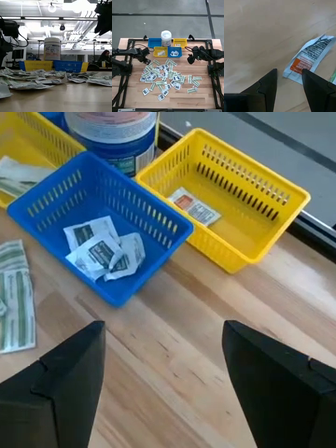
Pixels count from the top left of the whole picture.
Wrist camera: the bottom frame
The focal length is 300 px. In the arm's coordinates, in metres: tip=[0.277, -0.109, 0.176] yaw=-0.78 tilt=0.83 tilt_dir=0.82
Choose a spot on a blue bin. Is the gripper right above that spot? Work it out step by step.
Blue bin: pixel (102, 215)
Going straight down, the gripper lands at: (158, 394)
Gap right in the picture ≈ -0.063 m
Gap up in the picture ≈ 0.201 m
Picture right, in the arm's axes = (cos(yaw), sin(yaw)) = (cos(-0.78), sin(-0.78)) = (0.711, -0.703)
Picture up, in the arm's axes = (-sin(yaw), cos(yaw)) = (0.703, 0.711)
Move = gap right * picture right + gap up * picture up = -0.063 * (0.711, -0.703) + 0.201 * (0.703, 0.711) = (0.097, 0.187) m
Goal = tip + move = (0.277, -0.109) + (0.097, 0.187) = (0.374, 0.078) m
Distance to move = sqrt(0.097^2 + 0.187^2) = 0.211 m
Lined up (within 0.02 m)? 0.211 >= 0.02, so no
